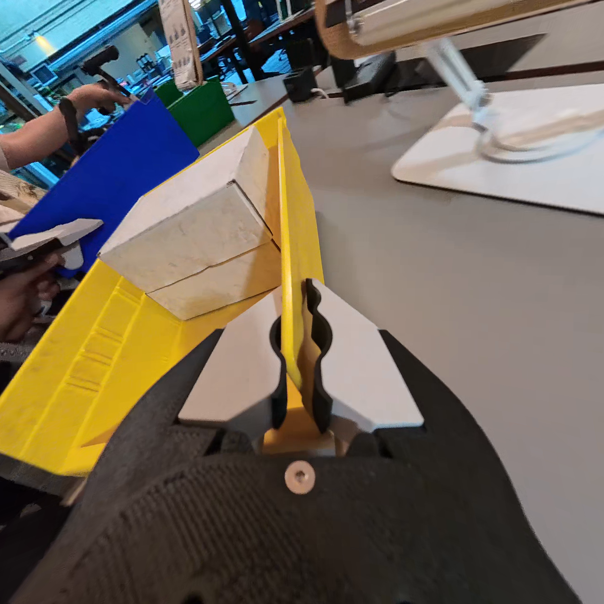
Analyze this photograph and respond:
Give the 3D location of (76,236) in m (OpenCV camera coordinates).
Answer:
(-0.294, -0.086, 0.330)

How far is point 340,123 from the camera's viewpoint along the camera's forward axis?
45.2cm

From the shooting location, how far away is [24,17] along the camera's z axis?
13.510ft

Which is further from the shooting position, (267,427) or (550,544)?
(550,544)

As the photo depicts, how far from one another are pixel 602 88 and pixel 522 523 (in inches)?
15.51

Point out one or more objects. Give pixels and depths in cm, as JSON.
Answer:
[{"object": "grey table", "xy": [457, 294], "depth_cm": 19.1}, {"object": "yellow bin", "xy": [98, 353], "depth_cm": 21.7}, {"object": "blue bin", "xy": [124, 176], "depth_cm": 37.0}]

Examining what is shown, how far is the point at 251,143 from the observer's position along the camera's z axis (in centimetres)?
22.2

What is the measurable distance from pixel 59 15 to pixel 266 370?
7.556 meters

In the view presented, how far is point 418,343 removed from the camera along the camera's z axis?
18.2 cm

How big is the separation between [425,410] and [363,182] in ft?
1.036

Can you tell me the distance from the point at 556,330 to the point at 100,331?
339 millimetres

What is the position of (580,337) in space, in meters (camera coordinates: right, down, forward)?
(0.161, 0.020, 0.146)

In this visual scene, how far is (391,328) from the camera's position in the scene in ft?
0.646

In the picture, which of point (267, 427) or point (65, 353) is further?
point (65, 353)

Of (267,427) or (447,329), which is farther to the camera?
(447,329)

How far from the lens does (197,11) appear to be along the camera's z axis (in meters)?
4.232

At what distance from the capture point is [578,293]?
159 millimetres

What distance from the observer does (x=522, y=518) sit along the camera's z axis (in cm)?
4.8
